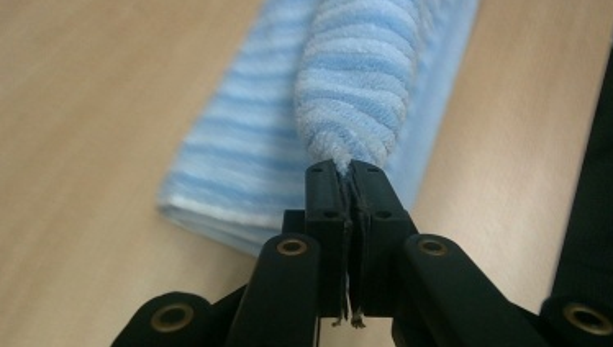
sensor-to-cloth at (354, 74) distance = 16 cm.
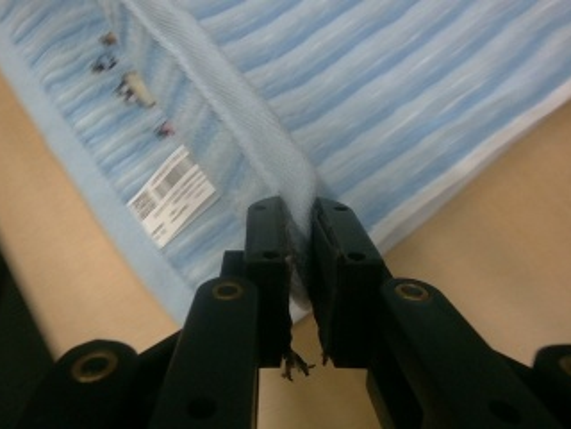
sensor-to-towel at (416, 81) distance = 19 cm.
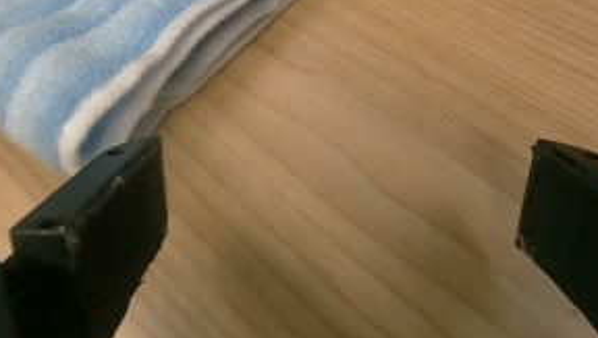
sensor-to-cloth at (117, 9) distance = 13 cm.
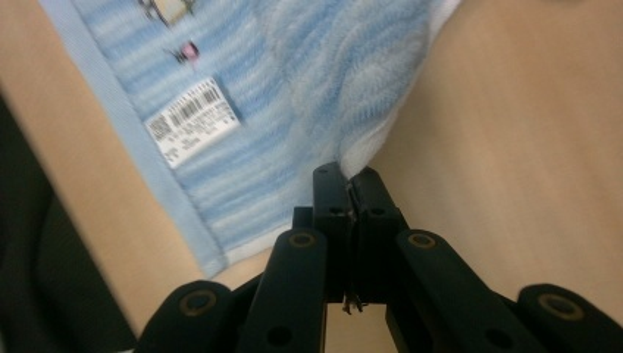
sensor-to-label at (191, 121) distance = 16 cm.
